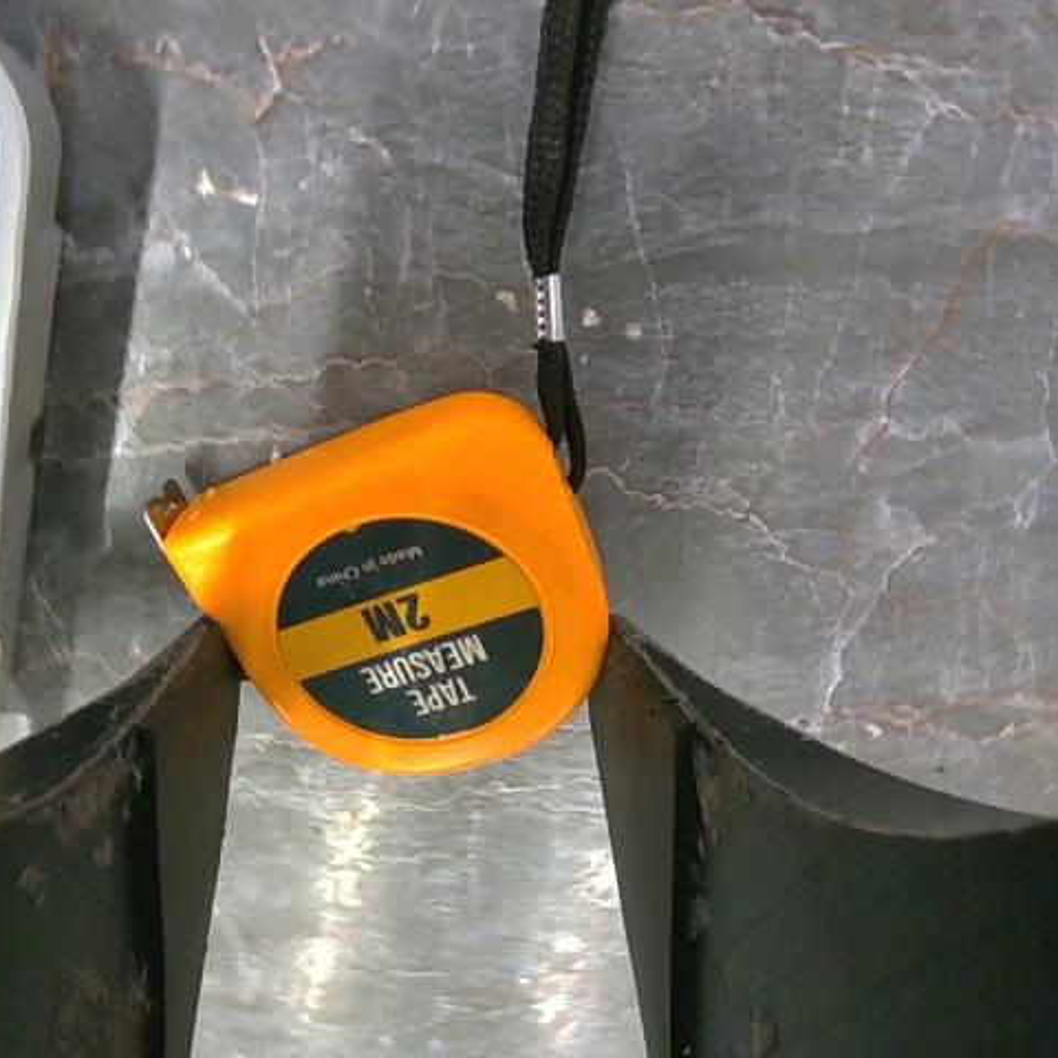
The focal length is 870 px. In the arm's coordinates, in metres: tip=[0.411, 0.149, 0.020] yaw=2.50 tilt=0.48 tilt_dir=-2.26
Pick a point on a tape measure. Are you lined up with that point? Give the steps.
Tape measure: pixel (400, 578)
Spot straight below the gripper: (416, 634)
Error right in the picture ≈ -0.002 m
Error up in the picture ≈ 0.018 m
Picture right, in the arm's axes = (cos(yaw), sin(yaw)) = (cos(2.50), sin(2.50)) = (-0.801, 0.598)
Picture up, in the arm's axes = (-sin(yaw), cos(yaw)) = (-0.598, -0.801)
Move = error right * picture right + error up * picture up = -0.002 * (-0.801, 0.598) + 0.018 * (-0.598, -0.801) = (-0.009, -0.016) m
Goal = tip + move = (0.411, 0.149) + (-0.009, -0.016) = (0.402, 0.133) m
Distance to move = sqrt((-0.009)^2 + (-0.016)^2) = 0.018 m
Lined up (within 0.02 m)? 0.018 < 0.02, so yes
